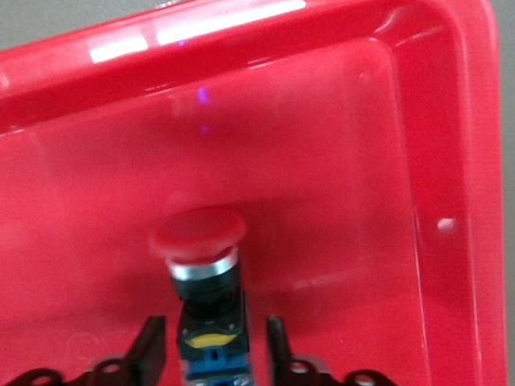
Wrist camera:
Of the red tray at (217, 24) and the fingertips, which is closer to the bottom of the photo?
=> The fingertips are nearer the bottom of the photo than the red tray at (217, 24).
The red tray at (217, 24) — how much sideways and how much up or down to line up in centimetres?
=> 0.4 cm to the right and 12.3 cm up to line up with the red tray at (217, 24).
